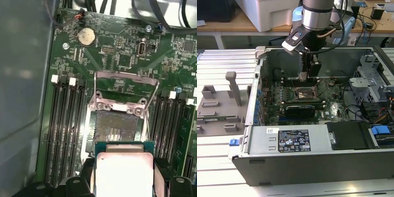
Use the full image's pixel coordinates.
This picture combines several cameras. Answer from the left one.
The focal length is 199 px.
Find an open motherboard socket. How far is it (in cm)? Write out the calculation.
Location: (114, 127)
Endpoints: (87, 113), (148, 126)
Apparent size = √((148 - 87)² + (126 - 113)²) = 62 px
True size ≈ 7.7 cm
Distance = focal length · true size / apparent size = 199 · 7.7 / 62 = 24.7 cm
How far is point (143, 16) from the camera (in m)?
0.249
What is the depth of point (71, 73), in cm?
23.9
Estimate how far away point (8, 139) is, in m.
0.170
